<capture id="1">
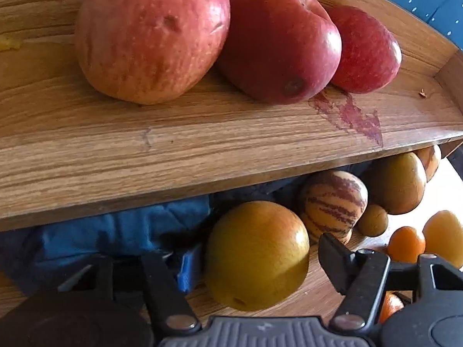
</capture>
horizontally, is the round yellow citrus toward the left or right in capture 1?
Right.
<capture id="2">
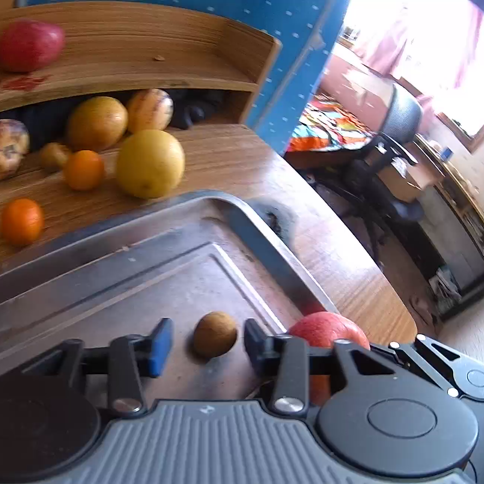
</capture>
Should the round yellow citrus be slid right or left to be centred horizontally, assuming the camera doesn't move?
Right.
